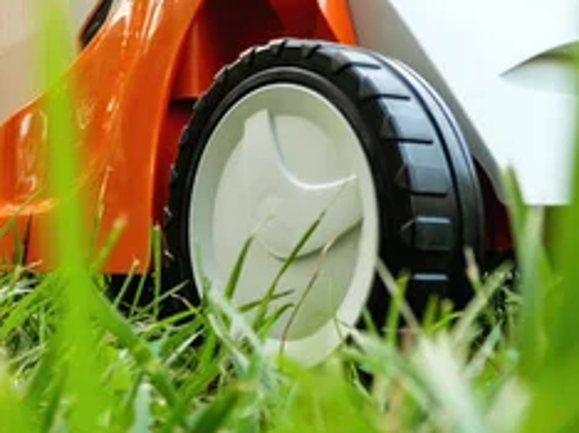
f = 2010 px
The estimated width of the mower's rear wheel at pixel (320, 194) is nineteen centimetres.
The nearer to the camera, of the black tire at pixel (389, 149) and the orange plastic housing at pixel (164, 77), is the black tire.
The black tire at pixel (389, 149) is roughly nineteen centimetres across.
